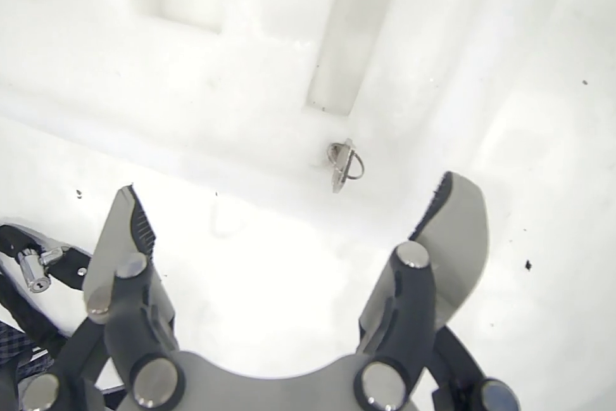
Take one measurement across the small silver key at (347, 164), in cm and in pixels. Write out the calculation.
Actual size ≈ 1.6 cm
Edges: (332, 167), (363, 163)
Size in pixels = √((363 − 332)² + (167 − 163)²) = 31 px
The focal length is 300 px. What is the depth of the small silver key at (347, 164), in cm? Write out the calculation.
Distance = focal length × actual size / size in pixels = 300 × 1.6 / 31 = 15.5 cm
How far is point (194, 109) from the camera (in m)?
0.16
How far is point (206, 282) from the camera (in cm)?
26.6
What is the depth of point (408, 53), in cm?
12.8
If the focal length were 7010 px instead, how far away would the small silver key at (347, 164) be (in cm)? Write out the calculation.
Distance = focal length × actual size / size in pixels = 7010 × 1.6 / 31 = 361.8 cm
